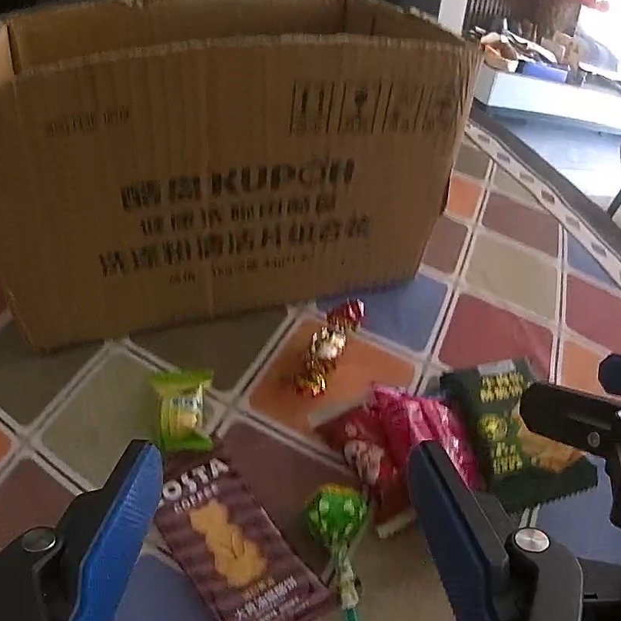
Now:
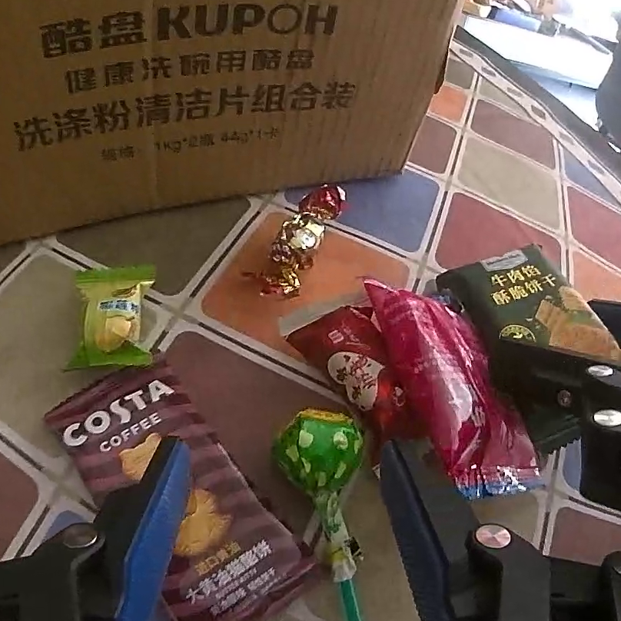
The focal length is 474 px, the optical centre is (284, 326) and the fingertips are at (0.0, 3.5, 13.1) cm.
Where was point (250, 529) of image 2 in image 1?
[283, 569]
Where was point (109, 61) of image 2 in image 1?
[175, 212]
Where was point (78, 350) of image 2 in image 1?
[156, 438]
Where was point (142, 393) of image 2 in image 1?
[204, 469]
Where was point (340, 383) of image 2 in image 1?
[353, 464]
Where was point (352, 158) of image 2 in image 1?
[371, 273]
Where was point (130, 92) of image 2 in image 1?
[191, 234]
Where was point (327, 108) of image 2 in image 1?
[349, 237]
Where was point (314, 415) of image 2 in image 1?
[331, 488]
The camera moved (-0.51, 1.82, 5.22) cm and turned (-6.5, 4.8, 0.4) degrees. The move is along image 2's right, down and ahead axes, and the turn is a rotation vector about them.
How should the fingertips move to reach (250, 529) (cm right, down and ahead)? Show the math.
In image 1: (283, 569)
Lens distortion: too large to triangulate
Depth by eye ≈ 12.3 cm
Right of the camera ≈ -0.9 cm
Down from the camera ≈ 5.7 cm
Offset = (right, down, depth) − fingertips = (-0.9, 5.7, 12.3) − (0.0, 3.5, 13.1) = (-0.9, 2.2, -0.8) cm
Between the fingers? no
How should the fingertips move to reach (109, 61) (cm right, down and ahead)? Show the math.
In image 1: (175, 212)
Lens distortion: too large to triangulate
Depth by eye ≈ 13.2 cm
Right of the camera ≈ -5.8 cm
Down from the camera ≈ -8.8 cm
Offset = (right, down, depth) − fingertips = (-5.8, -8.8, 13.2) − (0.0, 3.5, 13.1) = (-5.8, -12.3, 0.1) cm
Between the fingers? no
